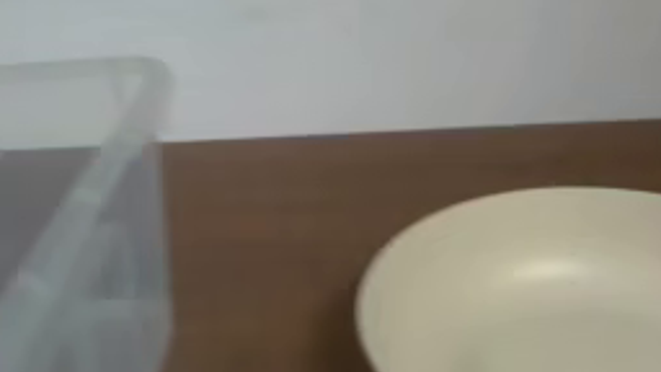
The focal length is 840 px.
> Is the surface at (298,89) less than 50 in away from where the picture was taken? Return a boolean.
true
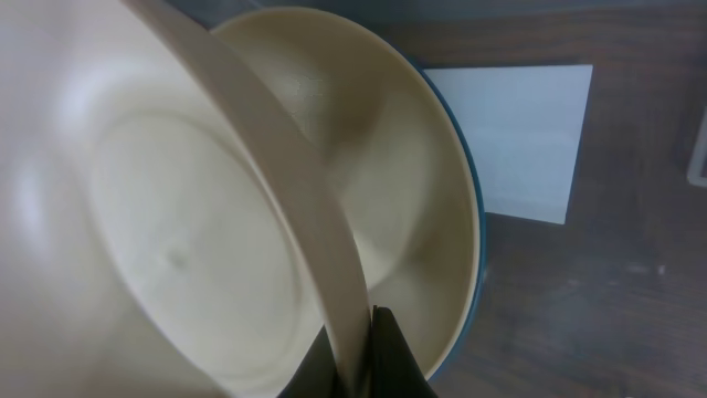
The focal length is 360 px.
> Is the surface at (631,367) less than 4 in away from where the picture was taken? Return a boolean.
false
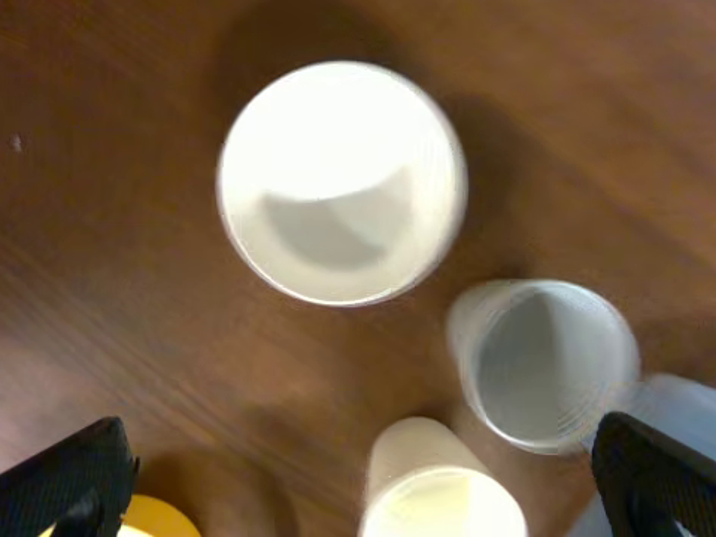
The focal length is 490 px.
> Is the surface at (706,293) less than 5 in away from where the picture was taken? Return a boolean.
false
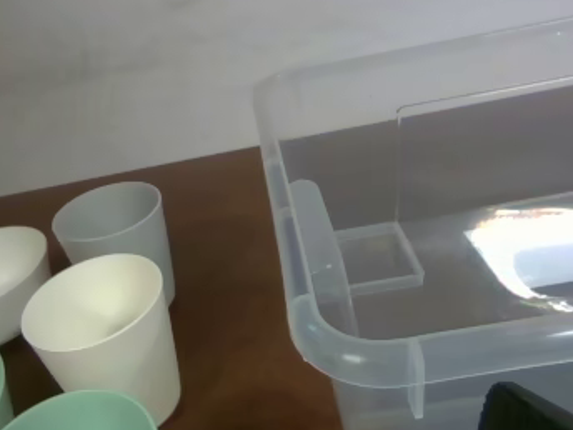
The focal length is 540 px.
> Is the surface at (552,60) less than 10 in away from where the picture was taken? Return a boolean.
false
